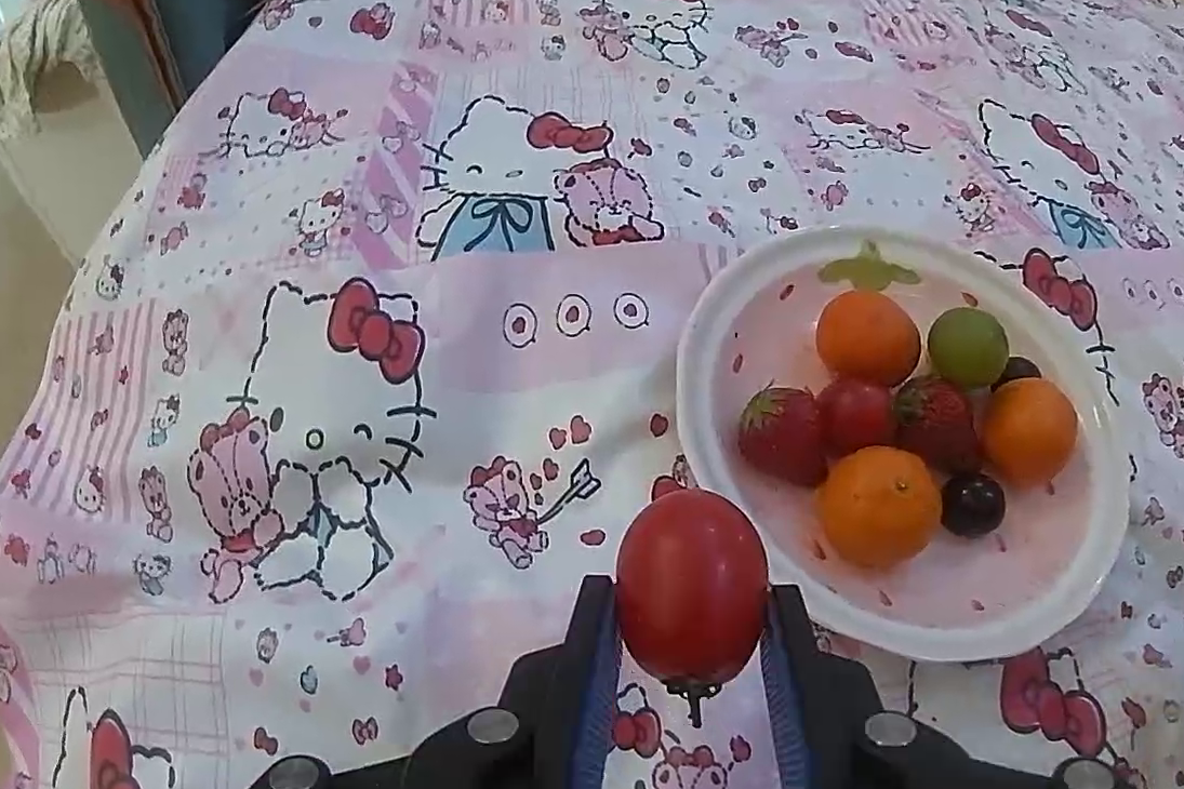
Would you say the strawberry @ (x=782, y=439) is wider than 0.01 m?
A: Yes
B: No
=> A
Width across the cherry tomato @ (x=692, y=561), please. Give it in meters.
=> 0.028 m.
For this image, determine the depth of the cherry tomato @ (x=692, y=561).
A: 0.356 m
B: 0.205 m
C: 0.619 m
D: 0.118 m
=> D
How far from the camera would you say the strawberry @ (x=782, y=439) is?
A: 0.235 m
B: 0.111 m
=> A
